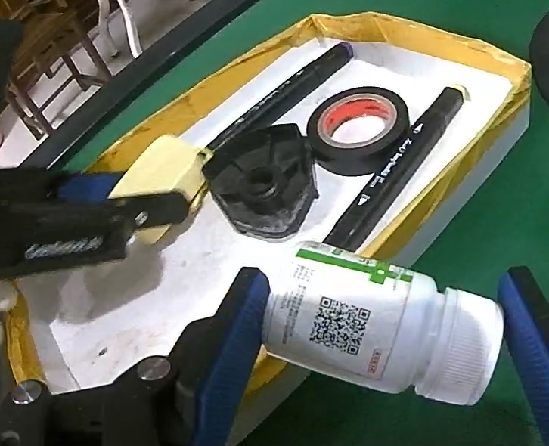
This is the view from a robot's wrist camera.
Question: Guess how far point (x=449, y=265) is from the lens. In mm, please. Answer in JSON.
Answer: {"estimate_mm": 208}

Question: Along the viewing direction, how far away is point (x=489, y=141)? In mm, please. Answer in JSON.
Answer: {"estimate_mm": 203}

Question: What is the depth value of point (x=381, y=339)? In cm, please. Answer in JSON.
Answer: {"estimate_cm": 10.3}

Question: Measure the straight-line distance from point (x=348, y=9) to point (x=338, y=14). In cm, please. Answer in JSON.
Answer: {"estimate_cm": 1.1}

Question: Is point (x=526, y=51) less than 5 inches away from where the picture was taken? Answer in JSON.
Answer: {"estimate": false}

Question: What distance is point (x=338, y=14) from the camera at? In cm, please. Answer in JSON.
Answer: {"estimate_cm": 37.7}

